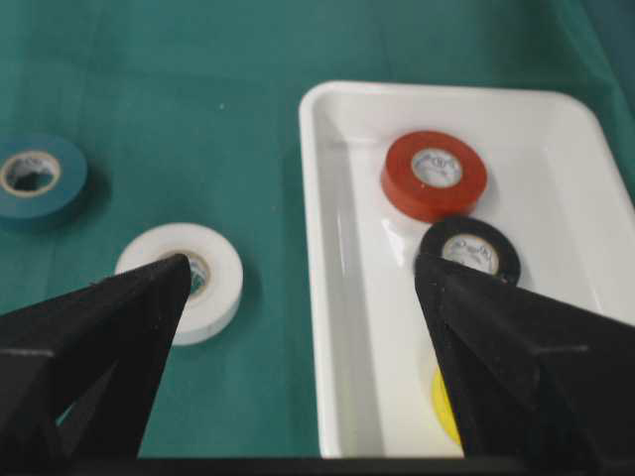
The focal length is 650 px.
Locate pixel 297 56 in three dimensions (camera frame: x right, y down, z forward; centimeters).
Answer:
(-1.4, -15.7, 53.0)

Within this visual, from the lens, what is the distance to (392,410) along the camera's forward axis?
0.372 meters

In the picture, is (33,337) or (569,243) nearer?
(33,337)

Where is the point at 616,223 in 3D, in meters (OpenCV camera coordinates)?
(0.202, -0.016, 0.429)

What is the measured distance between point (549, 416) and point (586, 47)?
1.906 ft

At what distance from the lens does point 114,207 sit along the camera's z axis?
42.8cm

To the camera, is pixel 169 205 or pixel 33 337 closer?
pixel 33 337

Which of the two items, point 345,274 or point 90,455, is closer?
point 90,455

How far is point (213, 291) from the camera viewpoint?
0.384m

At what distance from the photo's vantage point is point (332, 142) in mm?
478

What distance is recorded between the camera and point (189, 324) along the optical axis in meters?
0.370

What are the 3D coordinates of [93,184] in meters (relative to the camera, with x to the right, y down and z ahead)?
(-0.149, -0.042, 0.436)

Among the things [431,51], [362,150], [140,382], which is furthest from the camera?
[431,51]

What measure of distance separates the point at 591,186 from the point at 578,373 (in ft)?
1.347

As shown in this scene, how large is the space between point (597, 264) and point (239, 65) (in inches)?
12.12

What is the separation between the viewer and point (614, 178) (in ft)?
1.438

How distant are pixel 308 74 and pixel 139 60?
133 mm

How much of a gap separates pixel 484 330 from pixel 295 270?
312 millimetres

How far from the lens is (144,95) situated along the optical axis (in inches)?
19.15

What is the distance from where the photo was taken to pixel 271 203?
1.459ft

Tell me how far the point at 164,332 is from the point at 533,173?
413 mm

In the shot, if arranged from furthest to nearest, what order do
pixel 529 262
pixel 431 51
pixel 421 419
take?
pixel 431 51, pixel 529 262, pixel 421 419

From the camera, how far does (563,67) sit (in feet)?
1.849
